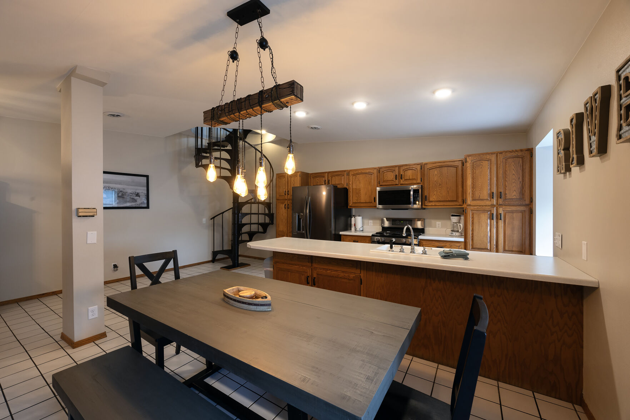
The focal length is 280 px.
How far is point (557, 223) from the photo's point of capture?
2.42 metres

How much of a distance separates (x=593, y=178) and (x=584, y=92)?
62cm

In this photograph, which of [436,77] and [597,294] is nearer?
[597,294]

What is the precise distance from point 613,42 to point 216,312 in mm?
2614

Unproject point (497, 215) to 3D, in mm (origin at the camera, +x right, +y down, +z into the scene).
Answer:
(2380, 70, 3678)

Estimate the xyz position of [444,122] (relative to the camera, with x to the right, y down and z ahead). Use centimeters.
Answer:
(175, -119, 381)

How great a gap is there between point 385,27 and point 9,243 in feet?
17.5

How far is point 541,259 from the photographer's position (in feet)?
7.59

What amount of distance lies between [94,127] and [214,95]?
3.94ft

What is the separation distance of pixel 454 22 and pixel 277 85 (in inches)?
47.0

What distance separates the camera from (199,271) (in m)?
5.62

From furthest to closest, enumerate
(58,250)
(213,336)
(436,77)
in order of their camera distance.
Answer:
(58,250) → (436,77) → (213,336)

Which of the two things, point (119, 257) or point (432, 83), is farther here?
point (119, 257)

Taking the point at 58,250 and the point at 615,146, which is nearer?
the point at 615,146

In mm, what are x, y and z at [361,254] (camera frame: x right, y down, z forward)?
(422, 405, 2561)

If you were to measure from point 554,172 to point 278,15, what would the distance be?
103 inches

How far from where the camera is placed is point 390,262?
2350 millimetres

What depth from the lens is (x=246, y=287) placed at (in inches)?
81.7

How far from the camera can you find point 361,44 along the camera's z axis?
6.85 ft

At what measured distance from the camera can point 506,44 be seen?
1986 mm

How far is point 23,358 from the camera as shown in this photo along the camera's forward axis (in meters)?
2.50

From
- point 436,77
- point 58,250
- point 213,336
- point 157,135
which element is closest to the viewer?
point 213,336

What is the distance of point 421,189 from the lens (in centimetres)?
453
